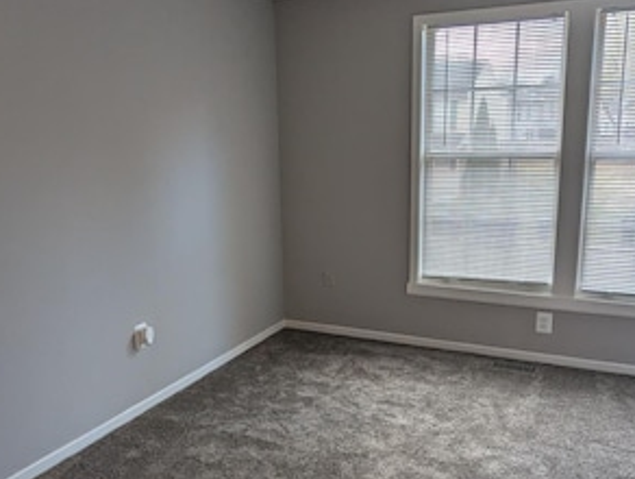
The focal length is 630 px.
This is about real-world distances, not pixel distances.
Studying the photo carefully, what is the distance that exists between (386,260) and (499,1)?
5.78ft

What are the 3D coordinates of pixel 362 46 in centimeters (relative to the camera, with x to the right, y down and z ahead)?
(28, -127, 429)

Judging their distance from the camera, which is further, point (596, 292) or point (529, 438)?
point (596, 292)

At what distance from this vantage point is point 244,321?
4.41m

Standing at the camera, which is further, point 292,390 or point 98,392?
point 292,390

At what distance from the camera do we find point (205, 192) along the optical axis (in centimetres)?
390

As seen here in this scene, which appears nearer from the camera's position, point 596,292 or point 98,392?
point 98,392

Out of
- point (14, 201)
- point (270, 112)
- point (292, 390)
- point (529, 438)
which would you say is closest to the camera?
point (14, 201)

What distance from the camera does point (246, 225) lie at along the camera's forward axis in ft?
14.3

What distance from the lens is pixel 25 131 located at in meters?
2.69

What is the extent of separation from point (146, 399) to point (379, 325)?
182 cm

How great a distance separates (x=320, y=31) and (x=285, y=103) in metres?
0.54

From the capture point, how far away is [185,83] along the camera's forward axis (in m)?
3.67

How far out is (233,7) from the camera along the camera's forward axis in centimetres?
407

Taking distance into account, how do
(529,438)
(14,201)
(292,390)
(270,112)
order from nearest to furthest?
(14,201) → (529,438) → (292,390) → (270,112)

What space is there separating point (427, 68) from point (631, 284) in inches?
71.0

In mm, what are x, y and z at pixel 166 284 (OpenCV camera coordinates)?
(-887, 265, 3607)

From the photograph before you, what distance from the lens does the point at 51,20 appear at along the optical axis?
2.79 metres

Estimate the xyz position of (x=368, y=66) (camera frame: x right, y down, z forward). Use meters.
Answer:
(0.32, -1.14, 4.30)

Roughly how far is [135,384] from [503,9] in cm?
303

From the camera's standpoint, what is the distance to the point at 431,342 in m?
4.42

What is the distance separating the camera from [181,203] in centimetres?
369

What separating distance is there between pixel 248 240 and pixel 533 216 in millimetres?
1863
